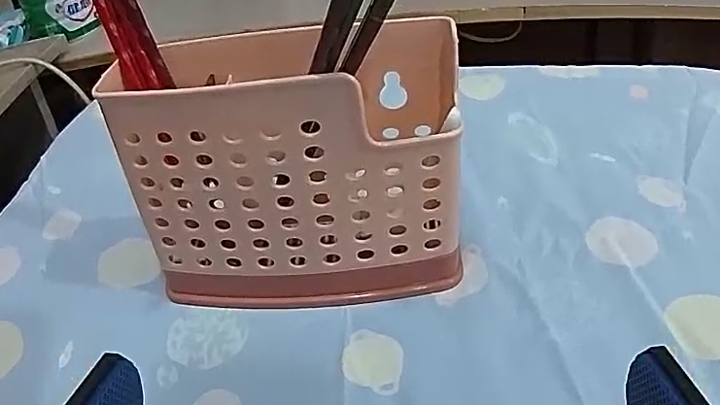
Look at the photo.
[INFO] the pink perforated utensil basket width: 177 mm
